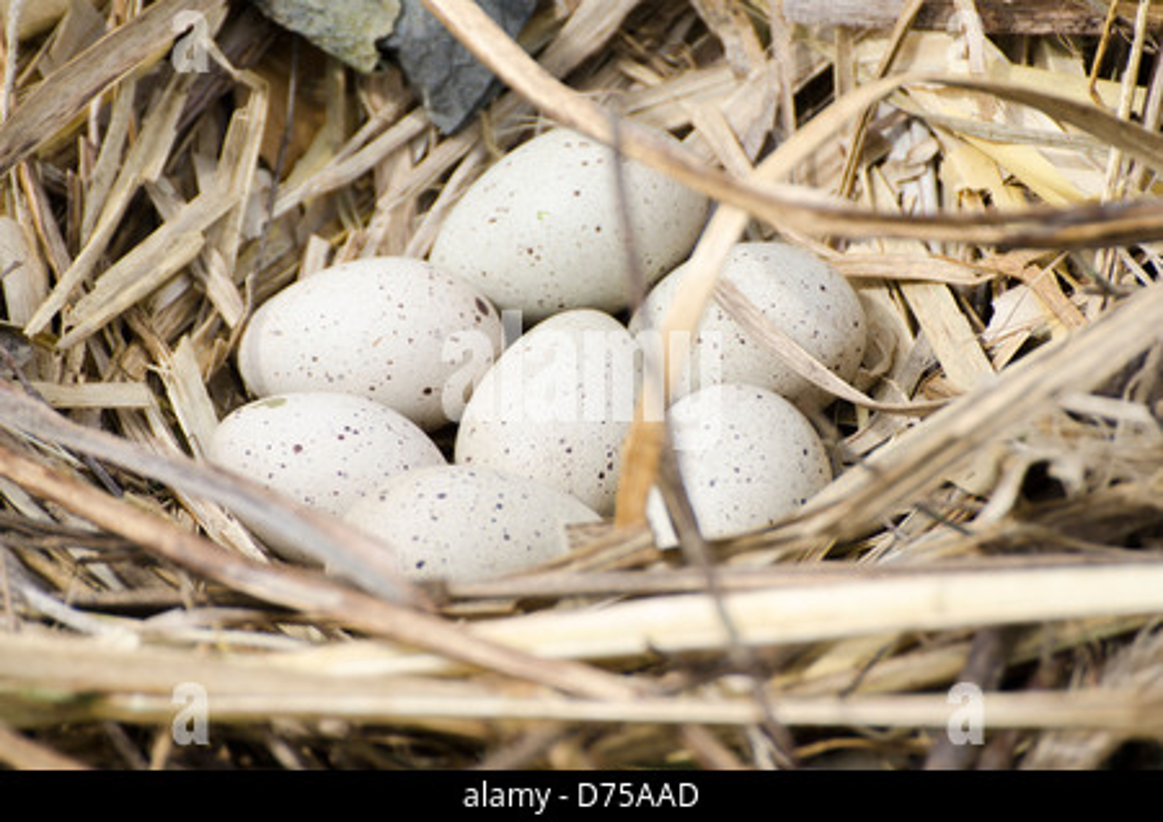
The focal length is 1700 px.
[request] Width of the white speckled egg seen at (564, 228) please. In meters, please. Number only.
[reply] 0.03
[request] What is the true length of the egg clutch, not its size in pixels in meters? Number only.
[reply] 0.11
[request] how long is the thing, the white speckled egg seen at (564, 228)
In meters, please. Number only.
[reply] 0.05
